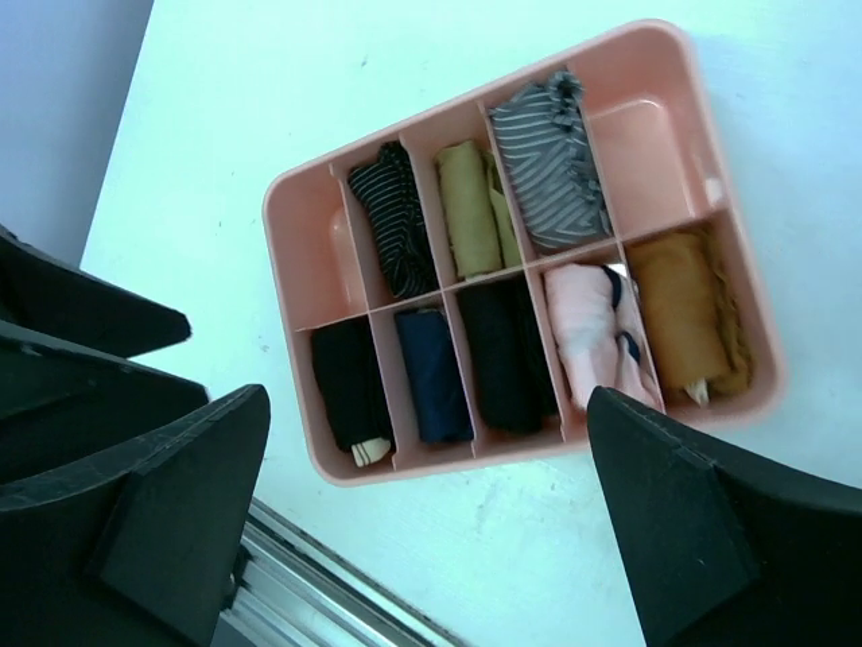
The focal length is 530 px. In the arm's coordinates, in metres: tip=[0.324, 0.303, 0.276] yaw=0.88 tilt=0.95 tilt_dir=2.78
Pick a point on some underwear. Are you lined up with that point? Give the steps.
Underwear: at (505, 353)
Spot straight below the gripper: (560, 355)
Gap right in the image ≈ -0.035 m
Gap up in the image ≈ 0.001 m
Image right, in the arm's axes = (cos(yaw), sin(yaw)) = (cos(0.88), sin(0.88)) = (0.637, 0.771)
Image up, in the arm's axes = (-sin(yaw), cos(yaw)) = (-0.771, 0.637)
Move = gap right × image right + gap up × image up = -0.035 × (0.637, 0.771) + 0.001 × (-0.771, 0.637) = (-0.023, -0.026) m
Goal = tip + move = (0.324, 0.303) + (-0.023, -0.026) = (0.301, 0.277) m
Distance to move = √((-0.023)² + (-0.026)²) = 0.035 m
Lined up (within 0.02 m)? 0.035 ≥ 0.02, so no
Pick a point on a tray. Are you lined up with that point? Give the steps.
Tray: at (282, 202)
Spot straight below the gripper: (560, 355)
Gap right in the image ≈ -0.211 m
Gap up in the image ≈ 0.116 m
Image right, in the arm's axes = (cos(yaw), sin(yaw)) = (cos(0.88), sin(0.88)) = (0.637, 0.771)
Image up, in the arm's axes = (-sin(yaw), cos(yaw)) = (-0.771, 0.637)
Move = gap right × image right + gap up × image up = -0.211 × (0.637, 0.771) + 0.116 × (-0.771, 0.637) = (-0.224, -0.089) m
Goal = tip + move = (0.324, 0.303) + (-0.224, -0.089) = (0.100, 0.214) m
Distance to move = √((-0.224)² + (-0.089)²) = 0.241 m
Lined up (within 0.02 m)? 0.241 ≥ 0.02, so no
